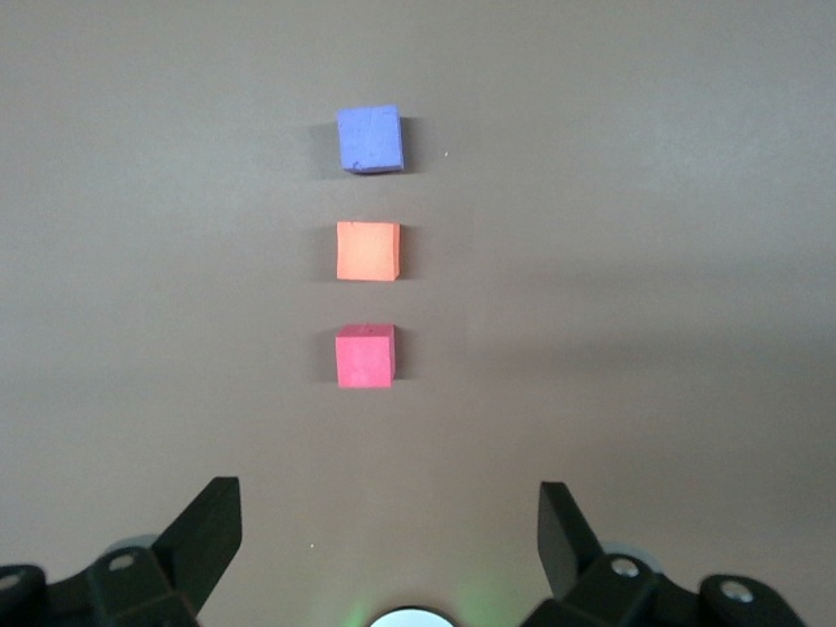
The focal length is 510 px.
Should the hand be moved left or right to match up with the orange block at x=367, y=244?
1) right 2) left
2
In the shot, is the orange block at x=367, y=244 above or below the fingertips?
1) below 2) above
2
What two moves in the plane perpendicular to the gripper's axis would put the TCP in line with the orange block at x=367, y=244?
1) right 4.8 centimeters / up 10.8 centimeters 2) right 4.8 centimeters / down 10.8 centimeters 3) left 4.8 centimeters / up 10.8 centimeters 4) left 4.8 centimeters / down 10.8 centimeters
3
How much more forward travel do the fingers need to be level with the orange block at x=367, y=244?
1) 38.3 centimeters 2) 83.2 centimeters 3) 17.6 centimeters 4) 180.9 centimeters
1
